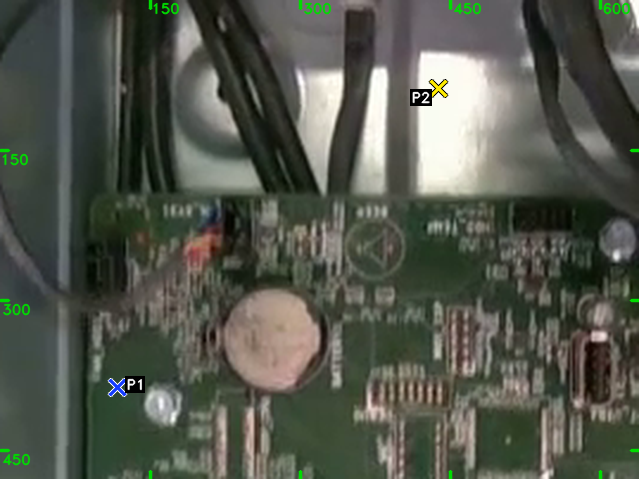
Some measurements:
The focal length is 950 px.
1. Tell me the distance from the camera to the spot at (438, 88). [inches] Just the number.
8.4
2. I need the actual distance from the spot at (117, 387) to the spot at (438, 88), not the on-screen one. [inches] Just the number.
3.7
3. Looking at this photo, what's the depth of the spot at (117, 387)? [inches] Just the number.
8.0
